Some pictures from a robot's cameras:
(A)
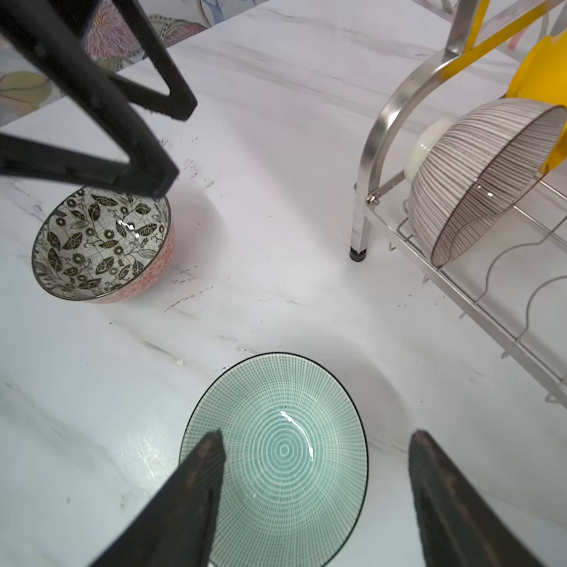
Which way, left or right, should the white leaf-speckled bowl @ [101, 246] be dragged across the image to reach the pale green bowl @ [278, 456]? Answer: right
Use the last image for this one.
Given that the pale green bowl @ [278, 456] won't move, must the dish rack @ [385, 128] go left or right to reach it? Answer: left
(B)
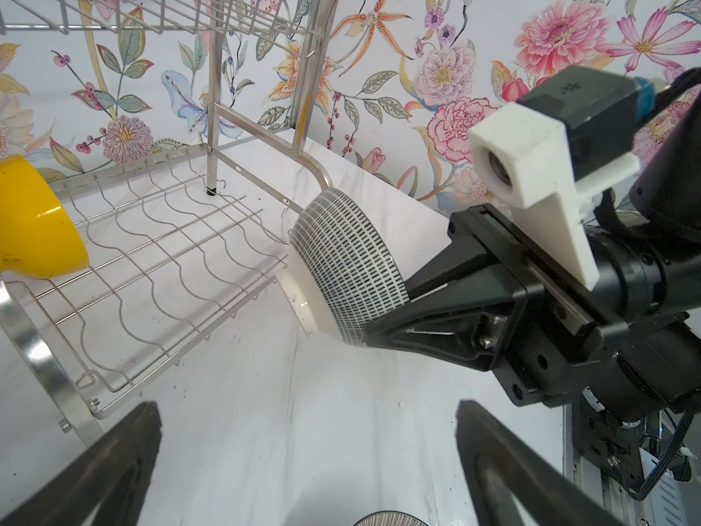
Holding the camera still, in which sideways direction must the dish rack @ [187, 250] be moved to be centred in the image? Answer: right
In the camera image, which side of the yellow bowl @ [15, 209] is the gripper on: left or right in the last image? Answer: right
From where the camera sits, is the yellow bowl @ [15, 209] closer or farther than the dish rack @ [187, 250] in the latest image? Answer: closer
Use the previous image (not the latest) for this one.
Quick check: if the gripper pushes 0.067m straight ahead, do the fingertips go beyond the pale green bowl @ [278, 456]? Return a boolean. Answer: False
